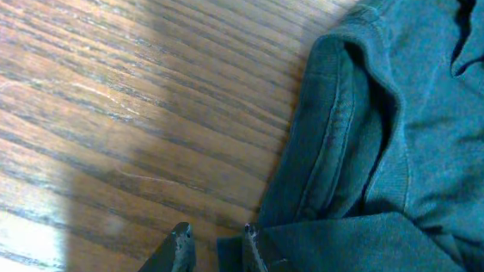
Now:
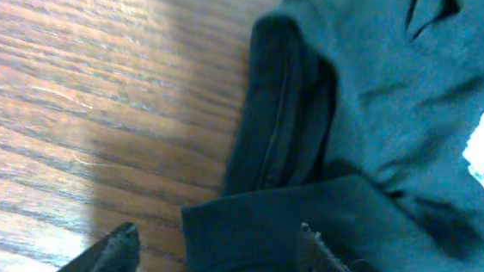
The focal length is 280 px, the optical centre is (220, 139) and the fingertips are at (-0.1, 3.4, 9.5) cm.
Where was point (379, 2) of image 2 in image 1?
[432, 33]
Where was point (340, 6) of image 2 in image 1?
[398, 34]
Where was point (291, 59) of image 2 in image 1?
[344, 83]
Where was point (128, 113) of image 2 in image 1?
[176, 123]
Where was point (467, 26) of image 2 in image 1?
out of view
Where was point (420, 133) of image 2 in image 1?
[461, 170]
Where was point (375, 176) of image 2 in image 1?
[415, 210]
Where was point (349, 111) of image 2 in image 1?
[401, 143]
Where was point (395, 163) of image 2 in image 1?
[435, 198]
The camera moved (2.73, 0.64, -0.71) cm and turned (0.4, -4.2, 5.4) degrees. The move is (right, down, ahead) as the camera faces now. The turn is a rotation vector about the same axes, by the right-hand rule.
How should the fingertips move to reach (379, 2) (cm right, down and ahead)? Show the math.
Same point in image 1: (432, 33)
Lens distortion: small
Corrected for the turn = (432, 33) rotated by (-0.4, 4.2, -5.4) degrees = (454, 7)
Disparity in x = 454 - 379 = 75 px
Pixels from centre = 454 - 220 = 234 px
Depth = (focal length * move right - pixels from centre * move ahead) / disparity = (280 * 2.73 - 234 * (-0.71)) / 75 = (764.4 - (-166.14)) / 75 = 930.54 / 75 = 12.4 cm
Right of the camera ~ 7.2 cm
Down from the camera ~ -6.1 cm
Offset = (right, down, depth) - fingertips = (7.2, -6.1, 12.4) - (-0.1, 3.4, 9.5) = (7.3, -9.5, 2.9) cm
Between the fingers? no
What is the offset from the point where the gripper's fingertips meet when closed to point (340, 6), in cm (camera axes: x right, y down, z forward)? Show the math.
Same point in image 1: (398, 34)
Lens distortion: small
Corrected for the turn = (398, 34) rotated by (-0.4, 4.2, -5.4) degrees = (416, 13)
Disparity in x = 416 - 340 = 76 px
Pixels from centre = 416 - 220 = 196 px
Depth = (focal length * move right - pixels from centre * move ahead) / disparity = (280 * 2.73 - 196 * (-0.71)) / 76 = (764.4 - (-139.16)) / 76 = 903.56 / 76 = 11.9 cm
Right of the camera = (x - centre x) * depth / focal length = (340 - 220) * 11.9 / 280 = 5.1 cm
Down from the camera = (y - centre y) * depth / focal length = (6 - 139) * 11.9 / 280 = -5.7 cm
Offset = (right, down, depth) - fingertips = (5.1, -5.7, 11.9) - (-0.1, 3.4, 9.5) = (5.2, -9.1, 2.4) cm
Between the fingers? no
